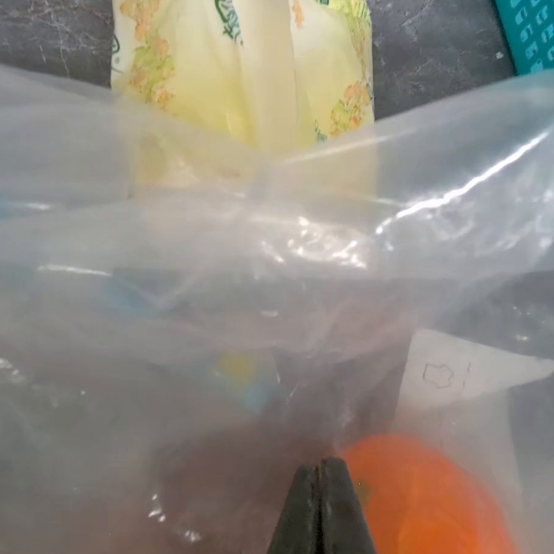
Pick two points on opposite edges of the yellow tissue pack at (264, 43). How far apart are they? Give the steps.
Physical size: about 11.0 cm
Opposite edges: (111, 69), (370, 26)
Apparent size = sqrt((370 - 111)^2 + (69 - 26)^2) = 263 px
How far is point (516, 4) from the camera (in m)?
0.24
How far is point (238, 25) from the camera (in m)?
0.14
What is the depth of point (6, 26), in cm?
15.4
